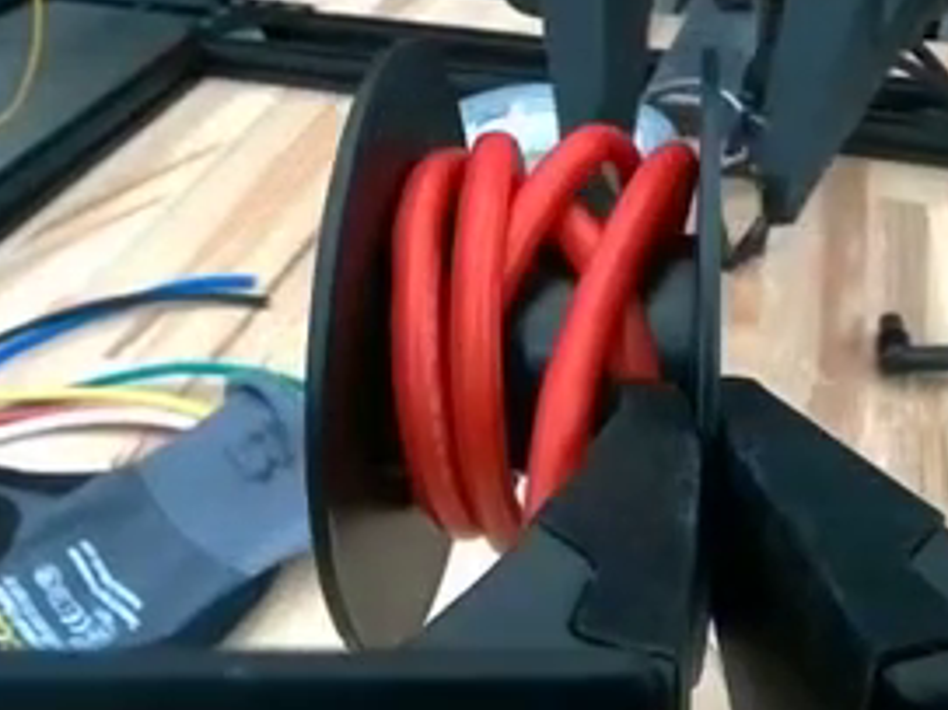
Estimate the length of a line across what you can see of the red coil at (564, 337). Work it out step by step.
Real size ≈ 2.8 cm
Endpoints: (397, 305), (655, 355)
Size in pixels = √((655 − 397)² + (355 − 305)²) = 263 px
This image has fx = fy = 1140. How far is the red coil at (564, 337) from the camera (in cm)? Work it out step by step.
Distance from the camera = focal length × real size ÷ size in pixels = 1140 × 2.8 ÷ 263 = 12.1 cm
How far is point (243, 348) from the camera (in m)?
0.48
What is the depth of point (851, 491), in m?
0.08
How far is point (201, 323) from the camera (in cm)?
49.1
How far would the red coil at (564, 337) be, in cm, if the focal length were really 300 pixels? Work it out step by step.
Distance from the camera = focal length × real size ÷ size in pixels = 300 × 2.8 ÷ 263 = 3.2 cm
